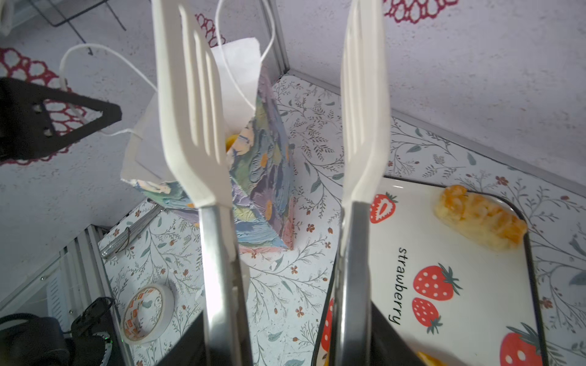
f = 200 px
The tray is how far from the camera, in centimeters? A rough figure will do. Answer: 28 centimetres
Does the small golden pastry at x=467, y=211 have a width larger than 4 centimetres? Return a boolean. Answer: True
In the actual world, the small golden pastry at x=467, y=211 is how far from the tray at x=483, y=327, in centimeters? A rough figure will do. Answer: 15 centimetres
